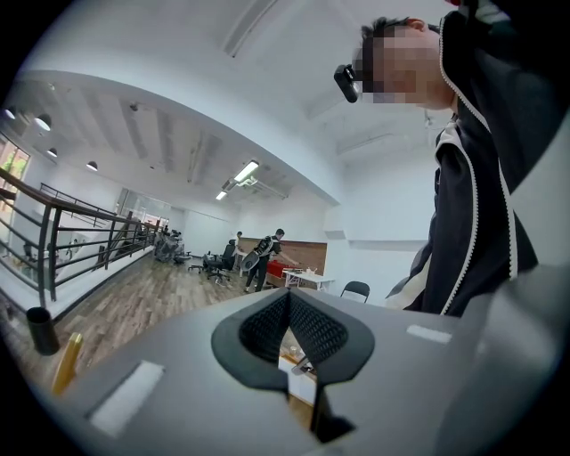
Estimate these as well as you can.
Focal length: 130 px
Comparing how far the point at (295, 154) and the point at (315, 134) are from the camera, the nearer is the point at (295, 154).
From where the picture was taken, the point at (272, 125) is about 1.46 m away.
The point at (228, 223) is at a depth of 5.38 m.
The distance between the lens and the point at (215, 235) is 5.07 m.
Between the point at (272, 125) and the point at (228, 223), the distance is 4.70 m.
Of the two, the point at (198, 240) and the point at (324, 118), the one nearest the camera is the point at (324, 118).
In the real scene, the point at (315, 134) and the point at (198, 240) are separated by 5.28 m, point to point.
